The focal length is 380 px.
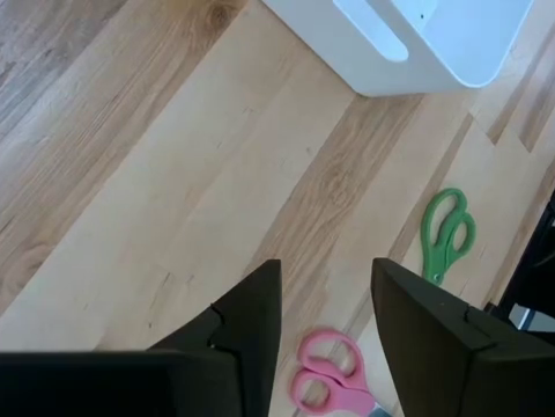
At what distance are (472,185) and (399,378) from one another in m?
0.26

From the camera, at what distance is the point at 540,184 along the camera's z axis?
1.119 ft

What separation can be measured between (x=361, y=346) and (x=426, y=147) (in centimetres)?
15.6

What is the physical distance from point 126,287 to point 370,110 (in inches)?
7.40

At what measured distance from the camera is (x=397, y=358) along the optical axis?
0.09 meters

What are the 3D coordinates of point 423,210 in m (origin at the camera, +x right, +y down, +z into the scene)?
(0.113, 0.001, 0.282)

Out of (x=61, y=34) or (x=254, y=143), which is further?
(x=254, y=143)

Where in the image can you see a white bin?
[434, 34]

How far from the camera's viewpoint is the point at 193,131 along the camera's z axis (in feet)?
0.68

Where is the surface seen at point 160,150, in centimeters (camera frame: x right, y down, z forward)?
(-6.2, -3.1, 20.2)

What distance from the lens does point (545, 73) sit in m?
0.33

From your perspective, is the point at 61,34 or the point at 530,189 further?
the point at 530,189

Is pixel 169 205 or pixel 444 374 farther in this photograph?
pixel 169 205

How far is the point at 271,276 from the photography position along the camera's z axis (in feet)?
0.30

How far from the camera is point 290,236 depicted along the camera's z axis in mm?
237

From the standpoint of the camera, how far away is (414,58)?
0.18 meters

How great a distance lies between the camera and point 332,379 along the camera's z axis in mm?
256

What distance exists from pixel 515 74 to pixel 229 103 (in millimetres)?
260
